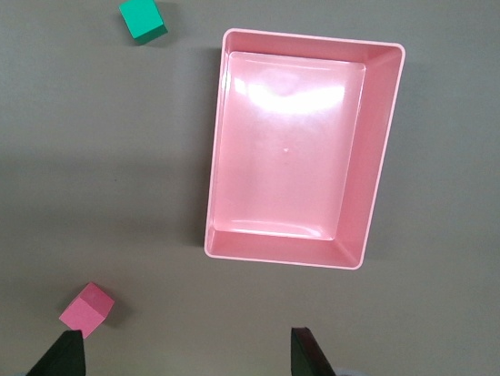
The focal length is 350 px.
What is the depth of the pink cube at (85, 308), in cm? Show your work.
Actual size ~ 6.0 cm
Edge pixels: (74, 299), (101, 322)
Size in pixels = sqrt((101 - 74)**2 + (322 - 299)**2) = 35 px
Depth = focal length * actual size / size in pixels = 350 * 6.0 / 35 = 60.0 cm
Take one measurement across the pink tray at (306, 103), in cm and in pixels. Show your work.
Actual size ~ 32.6 cm
Edge pixels: (293, 263), (314, 37)
Size in pixels = sqrt((314 - 293)**2 + (263 - 37)**2) = 227 px
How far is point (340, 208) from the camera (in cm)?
61.0
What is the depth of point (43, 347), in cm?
69.9
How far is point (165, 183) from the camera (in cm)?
60.9
